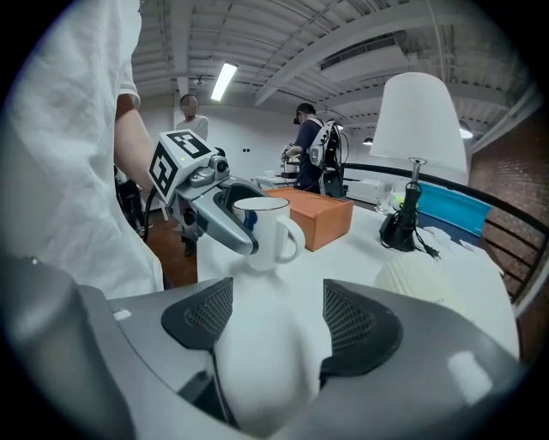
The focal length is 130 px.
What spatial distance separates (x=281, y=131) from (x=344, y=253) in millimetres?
4605

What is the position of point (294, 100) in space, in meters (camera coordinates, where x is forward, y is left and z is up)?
(3.283, -0.593, 3.701)

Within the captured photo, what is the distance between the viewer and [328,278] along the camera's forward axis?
185 millimetres

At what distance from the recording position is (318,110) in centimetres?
349.2

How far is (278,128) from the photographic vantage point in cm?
374.0

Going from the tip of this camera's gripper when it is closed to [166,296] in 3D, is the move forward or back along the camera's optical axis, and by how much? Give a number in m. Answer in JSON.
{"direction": "back", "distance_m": 0.061}

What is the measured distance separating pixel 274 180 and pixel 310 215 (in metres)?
1.19

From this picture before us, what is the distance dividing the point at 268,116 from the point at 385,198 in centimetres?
439.1

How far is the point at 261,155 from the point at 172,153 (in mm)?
4151

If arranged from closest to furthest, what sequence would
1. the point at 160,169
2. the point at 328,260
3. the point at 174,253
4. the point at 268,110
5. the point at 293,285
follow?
the point at 160,169, the point at 293,285, the point at 328,260, the point at 174,253, the point at 268,110

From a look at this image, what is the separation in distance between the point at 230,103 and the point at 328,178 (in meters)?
3.80

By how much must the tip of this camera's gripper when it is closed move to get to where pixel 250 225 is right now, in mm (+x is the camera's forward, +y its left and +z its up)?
(34, 21, 44)

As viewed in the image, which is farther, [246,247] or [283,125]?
[283,125]

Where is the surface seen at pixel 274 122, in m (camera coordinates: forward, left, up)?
(3.627, 0.036, 3.049)

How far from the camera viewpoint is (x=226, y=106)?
2.85 metres

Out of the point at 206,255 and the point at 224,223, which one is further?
the point at 206,255

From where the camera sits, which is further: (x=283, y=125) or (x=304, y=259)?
(x=283, y=125)

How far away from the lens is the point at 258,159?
3808 millimetres

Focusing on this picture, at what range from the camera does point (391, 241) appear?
0.803ft

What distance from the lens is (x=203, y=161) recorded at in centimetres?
15.2

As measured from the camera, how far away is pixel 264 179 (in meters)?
1.55

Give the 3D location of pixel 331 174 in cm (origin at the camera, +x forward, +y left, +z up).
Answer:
(106.9, -49.3, 37.6)

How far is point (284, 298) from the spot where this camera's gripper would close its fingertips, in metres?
0.08

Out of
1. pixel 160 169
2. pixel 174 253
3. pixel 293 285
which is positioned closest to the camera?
pixel 160 169

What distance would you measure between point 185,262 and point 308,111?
1.98 m

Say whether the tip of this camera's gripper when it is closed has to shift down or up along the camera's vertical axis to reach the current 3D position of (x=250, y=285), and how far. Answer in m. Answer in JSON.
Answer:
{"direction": "down", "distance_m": 0.050}

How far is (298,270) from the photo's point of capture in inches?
8.14
